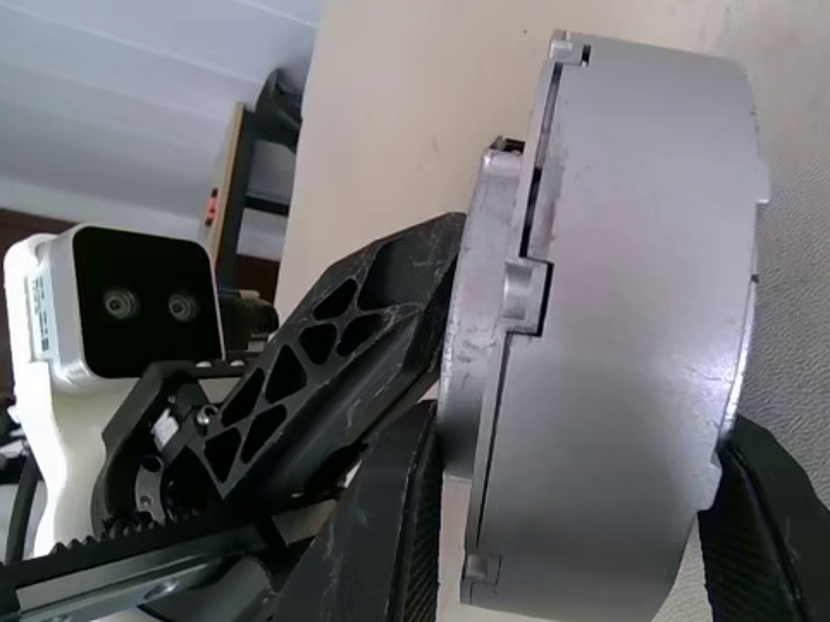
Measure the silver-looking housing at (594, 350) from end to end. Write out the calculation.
Actual size ≈ 7.8 cm
Endpoints: (550, 617), (646, 46)
Size in the image = √((646 - 550)² + (617 - 46)²) = 579 px
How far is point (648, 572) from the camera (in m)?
0.08
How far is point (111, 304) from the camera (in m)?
0.16
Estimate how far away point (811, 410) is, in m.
0.12
